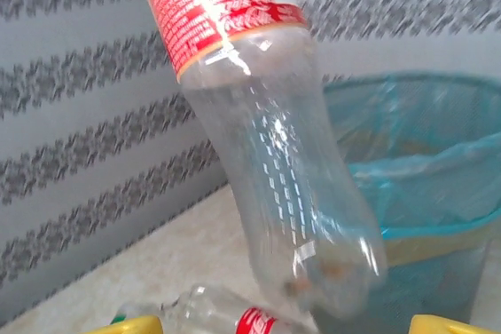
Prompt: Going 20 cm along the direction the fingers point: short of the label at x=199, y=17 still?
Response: No.

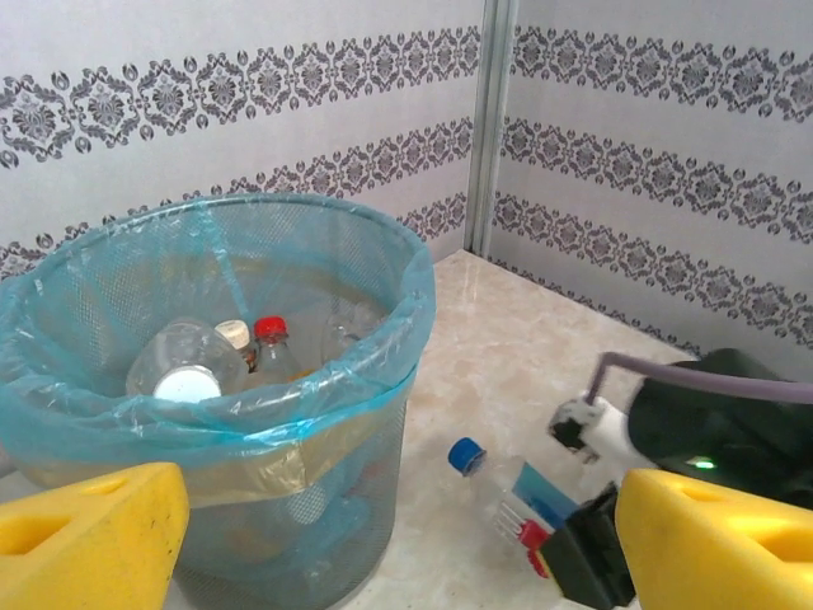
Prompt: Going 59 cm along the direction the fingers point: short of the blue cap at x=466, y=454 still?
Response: No.

